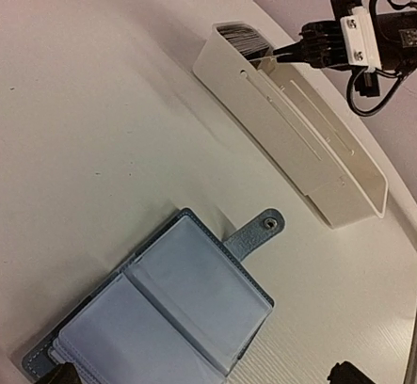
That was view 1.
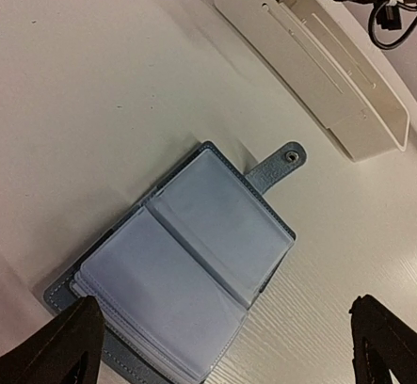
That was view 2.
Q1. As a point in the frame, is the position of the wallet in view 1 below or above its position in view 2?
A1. below

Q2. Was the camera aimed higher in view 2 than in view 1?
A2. no

